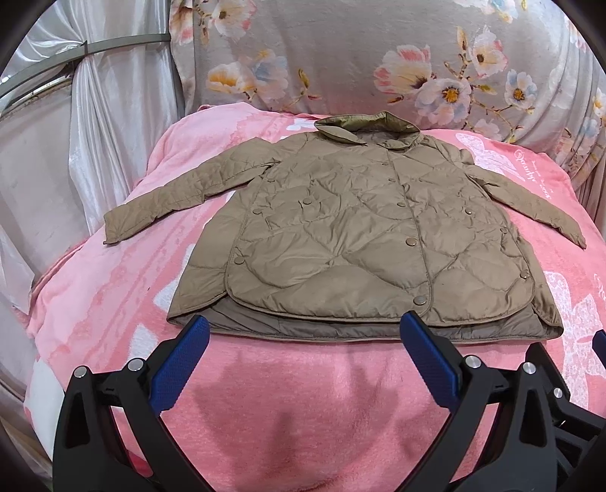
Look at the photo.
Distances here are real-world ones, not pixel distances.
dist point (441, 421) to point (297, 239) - 26 cm
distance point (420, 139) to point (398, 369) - 52 cm
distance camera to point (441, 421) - 14 cm
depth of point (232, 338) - 22 cm
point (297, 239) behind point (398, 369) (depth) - 10 cm
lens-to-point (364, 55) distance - 47 cm
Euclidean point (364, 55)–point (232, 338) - 71 cm
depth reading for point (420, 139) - 48 cm
